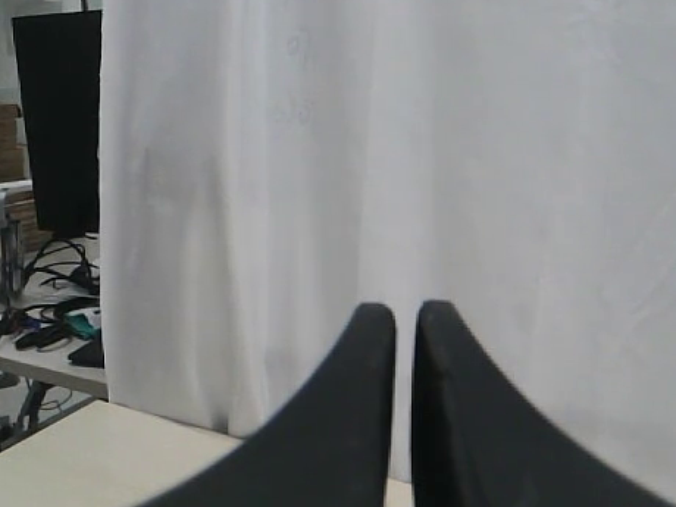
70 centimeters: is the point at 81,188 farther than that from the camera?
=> Yep.
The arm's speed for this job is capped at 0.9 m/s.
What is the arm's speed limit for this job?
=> The arm's speed limit is 0.9 m/s.
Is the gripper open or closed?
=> Nearly closed, with a narrow gap
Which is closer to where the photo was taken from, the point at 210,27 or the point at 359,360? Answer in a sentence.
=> That would be the point at 359,360.
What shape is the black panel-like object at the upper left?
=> Tall and rectangular
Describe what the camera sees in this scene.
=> A white curtain hangs behind a pale, light-coloured tabletop, with two dark gripper fingers blurred in the foreground. On the left, past the edge of the curtain, there is a grey surface with tangled dark cables and a tall black panel-like object.
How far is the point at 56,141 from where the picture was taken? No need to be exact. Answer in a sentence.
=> It's about 140 centimeters away.
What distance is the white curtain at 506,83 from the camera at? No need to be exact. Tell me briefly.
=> About 66 centimeters.
